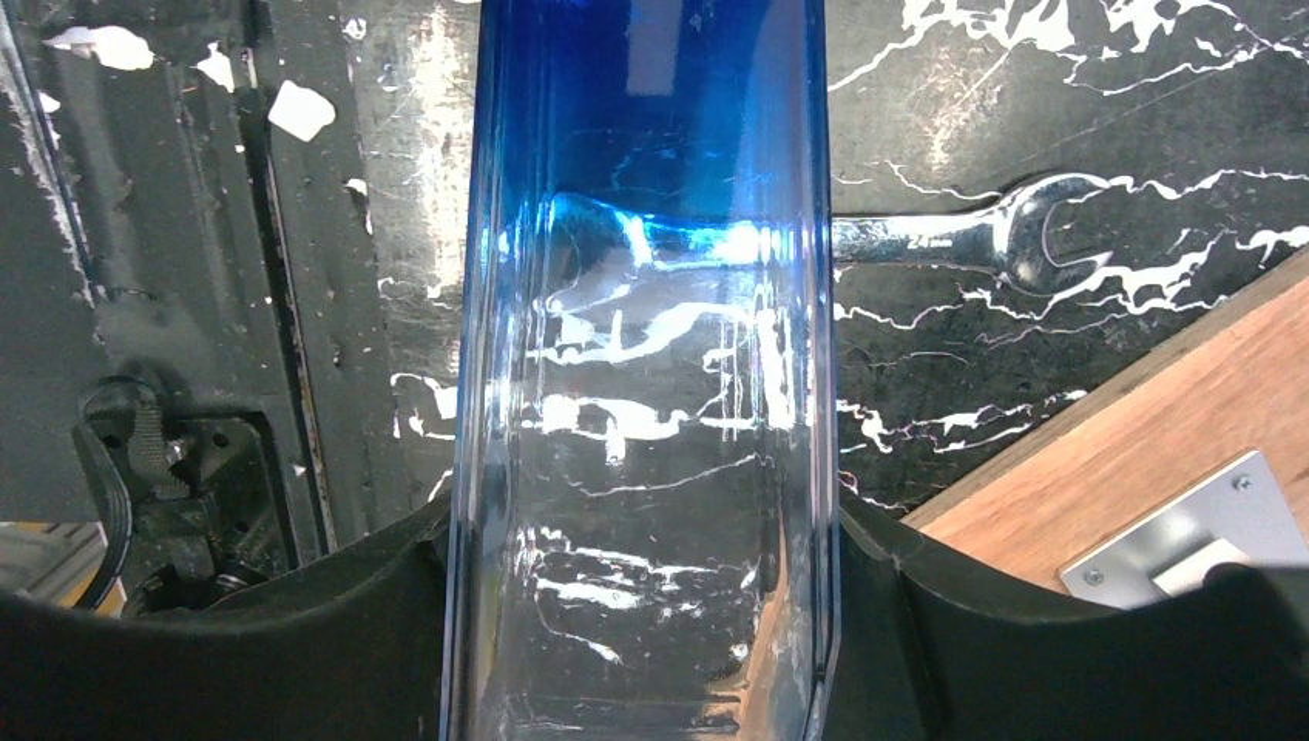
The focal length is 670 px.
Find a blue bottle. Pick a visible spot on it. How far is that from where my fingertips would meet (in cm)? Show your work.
Where the fingertips would meet: pixel (647, 463), depth ≈ 14.9 cm
Blue bottle: pixel (642, 609), depth ≈ 8.8 cm
Ahead = object depth − fingertip depth = 8.8 − 14.9 = -6.1 cm
Right of the fingertips ≈ 0.0 cm
Down from the fingertips ≈ 1.1 cm
Distance = √(ahead² + right² + down²) = √((-6.1)² + 0.0² + 1.1²) = 6.2 cm
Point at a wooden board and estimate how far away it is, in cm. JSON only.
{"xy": [1206, 402], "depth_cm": 28.2}
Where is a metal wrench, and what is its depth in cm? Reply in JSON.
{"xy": [988, 240], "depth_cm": 26.0}
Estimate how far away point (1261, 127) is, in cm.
25.2
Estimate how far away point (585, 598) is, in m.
0.088
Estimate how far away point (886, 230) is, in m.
0.255
